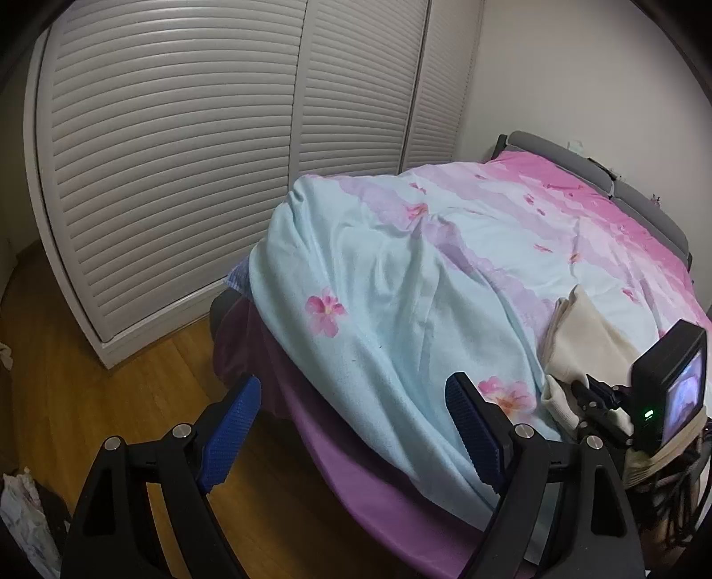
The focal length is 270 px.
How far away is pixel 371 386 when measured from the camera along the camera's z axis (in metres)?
0.24

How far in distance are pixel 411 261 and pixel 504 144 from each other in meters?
2.04

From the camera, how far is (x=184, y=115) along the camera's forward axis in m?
0.53

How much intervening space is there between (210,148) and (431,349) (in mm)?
840

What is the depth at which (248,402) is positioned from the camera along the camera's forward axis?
99mm

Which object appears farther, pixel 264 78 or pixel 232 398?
pixel 264 78

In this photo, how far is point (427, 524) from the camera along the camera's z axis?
0.621ft

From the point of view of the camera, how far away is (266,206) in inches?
38.72

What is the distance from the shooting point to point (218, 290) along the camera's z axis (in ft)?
3.21

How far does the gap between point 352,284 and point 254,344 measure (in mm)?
213

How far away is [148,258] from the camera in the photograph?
68.4 cm

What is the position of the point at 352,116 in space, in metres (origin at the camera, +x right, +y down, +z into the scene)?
(0.003, -0.867, 1.061)

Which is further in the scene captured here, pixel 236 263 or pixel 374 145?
pixel 374 145

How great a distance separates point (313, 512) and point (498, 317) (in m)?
0.61

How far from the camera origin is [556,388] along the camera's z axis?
18.7 centimetres

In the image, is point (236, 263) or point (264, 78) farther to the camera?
point (236, 263)

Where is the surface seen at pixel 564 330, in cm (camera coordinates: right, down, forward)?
(26.4, 3.4, 26.3)

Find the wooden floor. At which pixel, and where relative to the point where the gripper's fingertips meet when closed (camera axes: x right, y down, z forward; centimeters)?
(134, 388), offset (-71.7, 24.7, 52.7)
